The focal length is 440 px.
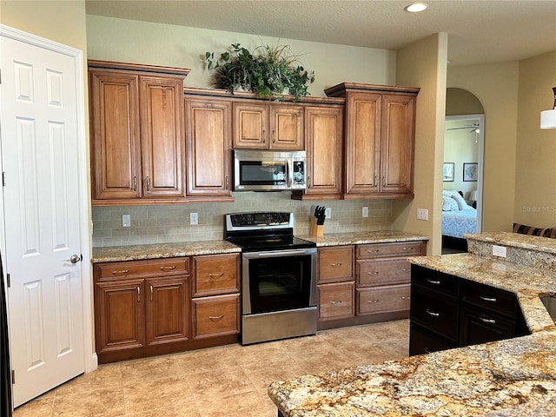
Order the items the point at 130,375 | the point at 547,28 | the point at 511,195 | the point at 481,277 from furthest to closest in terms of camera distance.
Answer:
1. the point at 511,195
2. the point at 547,28
3. the point at 130,375
4. the point at 481,277

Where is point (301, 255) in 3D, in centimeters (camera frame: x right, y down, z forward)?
(22, 44, 404)

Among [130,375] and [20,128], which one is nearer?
[20,128]

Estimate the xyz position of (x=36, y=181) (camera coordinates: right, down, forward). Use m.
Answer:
(-1.60, -0.18, 2.90)

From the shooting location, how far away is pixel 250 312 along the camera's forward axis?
388cm

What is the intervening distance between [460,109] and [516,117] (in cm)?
118

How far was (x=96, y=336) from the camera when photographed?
3.42 meters

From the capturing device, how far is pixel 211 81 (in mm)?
4250

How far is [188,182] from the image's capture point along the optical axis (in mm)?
3863

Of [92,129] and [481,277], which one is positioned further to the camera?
[92,129]

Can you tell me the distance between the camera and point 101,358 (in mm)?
3486

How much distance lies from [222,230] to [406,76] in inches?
104

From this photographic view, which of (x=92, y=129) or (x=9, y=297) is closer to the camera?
(x=9, y=297)

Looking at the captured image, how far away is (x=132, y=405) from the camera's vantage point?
2895 mm

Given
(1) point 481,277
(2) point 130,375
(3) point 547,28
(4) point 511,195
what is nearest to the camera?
(1) point 481,277

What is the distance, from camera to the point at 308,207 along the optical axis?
473 centimetres

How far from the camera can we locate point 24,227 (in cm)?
285

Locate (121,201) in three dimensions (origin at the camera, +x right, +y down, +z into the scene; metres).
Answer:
(-1.30, -0.06, 3.60)

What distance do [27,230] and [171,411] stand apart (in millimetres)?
1509

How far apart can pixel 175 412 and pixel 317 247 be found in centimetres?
193

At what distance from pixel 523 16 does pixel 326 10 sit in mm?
1769

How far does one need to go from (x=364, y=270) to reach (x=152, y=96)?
255 cm

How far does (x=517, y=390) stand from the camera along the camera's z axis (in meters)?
1.26
